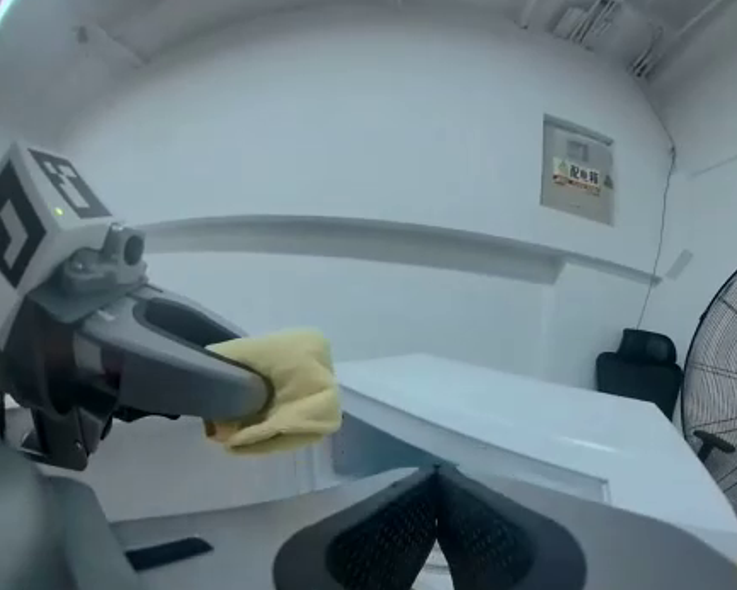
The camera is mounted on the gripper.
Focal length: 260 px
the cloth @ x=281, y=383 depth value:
135 millimeters
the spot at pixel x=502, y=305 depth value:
1177 millimeters
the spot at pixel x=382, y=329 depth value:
1279 millimeters
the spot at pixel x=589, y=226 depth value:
986 millimeters
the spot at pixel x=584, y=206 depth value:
1016 millimeters
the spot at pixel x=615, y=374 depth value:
858 millimeters
